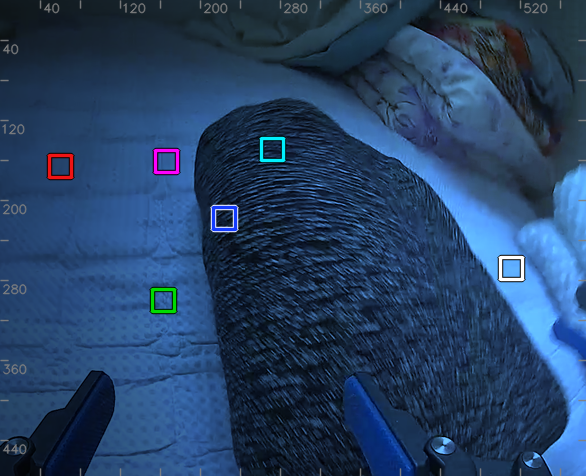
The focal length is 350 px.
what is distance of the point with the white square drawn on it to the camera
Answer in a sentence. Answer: From the lens, the point with the white square drawn on it is about 15.9in away.
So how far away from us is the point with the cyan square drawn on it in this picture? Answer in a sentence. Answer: The point with the cyan square drawn on it lies at roughly 9.0in from the camera.
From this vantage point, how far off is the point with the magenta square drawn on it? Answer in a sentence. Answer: From the viewpoint of this photo, the point with the magenta square drawn on it is 11.4in away.
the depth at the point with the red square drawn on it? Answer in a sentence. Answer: The point with the red square drawn on it lies at roughly 9.3in from the camera.
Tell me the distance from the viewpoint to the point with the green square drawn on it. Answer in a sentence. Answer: The point with the green square drawn on it appears at a camera distance of 8.2in.
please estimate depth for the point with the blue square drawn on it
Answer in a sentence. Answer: Measured from the camera, the point with the blue square drawn on it is 7.8in away.
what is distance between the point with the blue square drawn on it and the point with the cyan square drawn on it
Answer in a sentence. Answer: The distance separating the point with the blue square drawn on it and the point with the cyan square drawn on it is roughly 2.5in.
